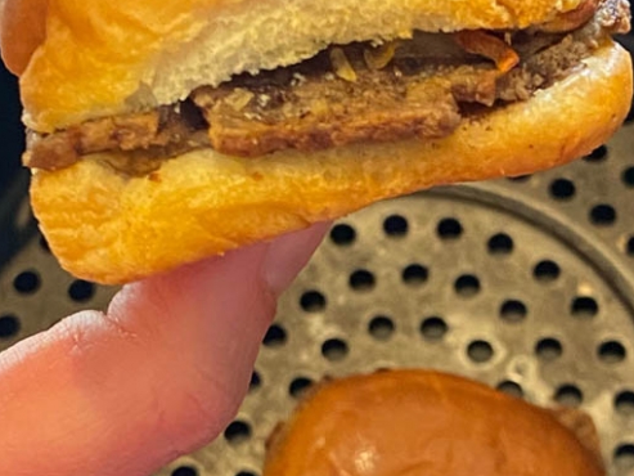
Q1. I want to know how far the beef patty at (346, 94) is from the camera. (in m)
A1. 0.187 meters

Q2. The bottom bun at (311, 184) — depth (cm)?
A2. 18.7 centimeters

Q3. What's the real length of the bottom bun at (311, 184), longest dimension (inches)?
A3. 2.5 inches

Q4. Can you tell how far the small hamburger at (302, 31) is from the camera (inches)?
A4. 7.0 inches

